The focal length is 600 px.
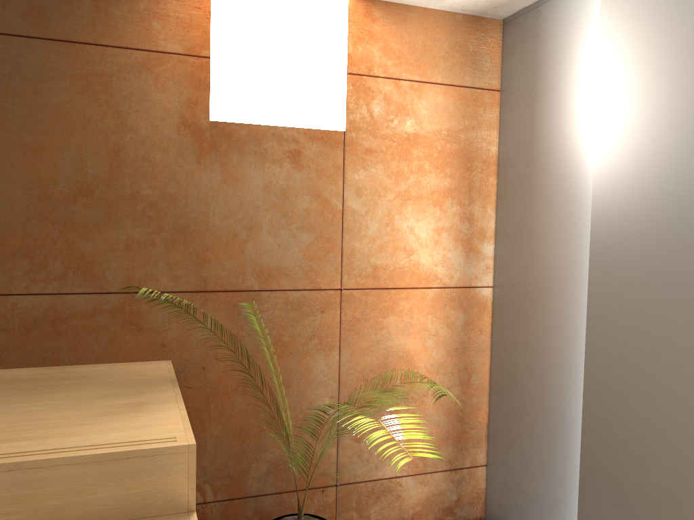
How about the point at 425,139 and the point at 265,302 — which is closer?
the point at 265,302

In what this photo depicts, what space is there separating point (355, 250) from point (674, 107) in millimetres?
1381

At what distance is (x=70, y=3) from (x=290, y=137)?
98cm

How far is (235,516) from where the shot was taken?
104 inches

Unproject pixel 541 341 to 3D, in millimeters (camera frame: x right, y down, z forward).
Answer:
(859, 361, 2659)

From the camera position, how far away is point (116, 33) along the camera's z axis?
2357mm

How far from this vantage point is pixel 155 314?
2.47 m

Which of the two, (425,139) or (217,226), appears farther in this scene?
(425,139)

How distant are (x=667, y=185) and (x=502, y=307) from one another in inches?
44.7

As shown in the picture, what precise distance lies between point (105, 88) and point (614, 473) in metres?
2.38

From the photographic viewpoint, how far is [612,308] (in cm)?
211

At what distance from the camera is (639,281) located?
2.02 metres

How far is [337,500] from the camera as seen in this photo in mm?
2800

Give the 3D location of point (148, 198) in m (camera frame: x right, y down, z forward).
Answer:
(-0.81, -0.25, 2.43)

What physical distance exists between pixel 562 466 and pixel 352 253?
1.28 metres

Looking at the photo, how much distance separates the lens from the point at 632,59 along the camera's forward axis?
2.04 meters

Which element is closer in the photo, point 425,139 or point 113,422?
point 113,422

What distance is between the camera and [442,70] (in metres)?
2.85

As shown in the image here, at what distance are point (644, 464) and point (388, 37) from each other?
2021 millimetres

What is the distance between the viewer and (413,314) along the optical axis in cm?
287

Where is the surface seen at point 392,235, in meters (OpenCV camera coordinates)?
(0.21, -0.12, 2.81)

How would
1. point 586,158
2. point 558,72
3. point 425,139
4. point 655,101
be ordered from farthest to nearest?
point 425,139 > point 558,72 > point 586,158 > point 655,101

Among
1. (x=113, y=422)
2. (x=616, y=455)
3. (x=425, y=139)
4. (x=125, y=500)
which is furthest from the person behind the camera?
(x=425, y=139)
